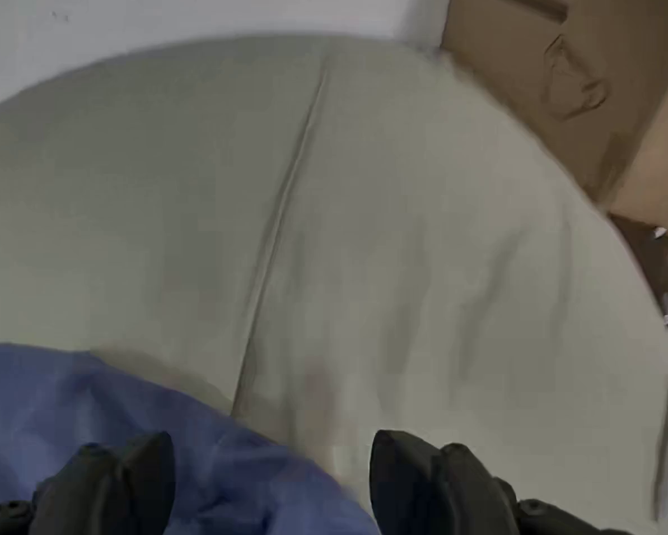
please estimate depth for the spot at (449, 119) Around 37.0 cm
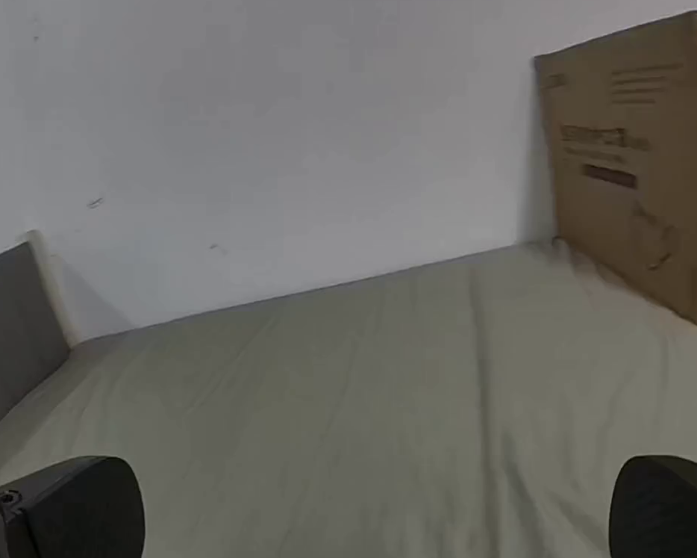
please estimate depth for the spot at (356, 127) Around 102.4 cm
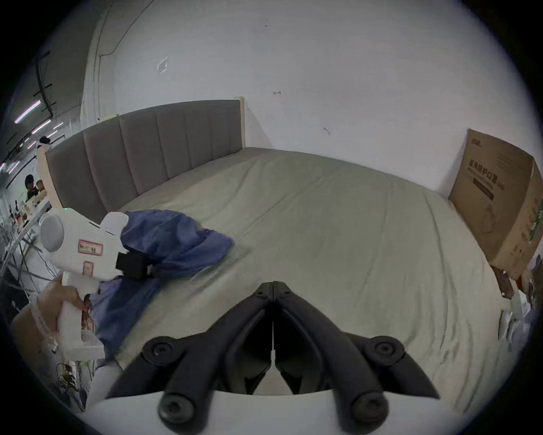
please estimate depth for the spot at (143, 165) Around 51.2 cm
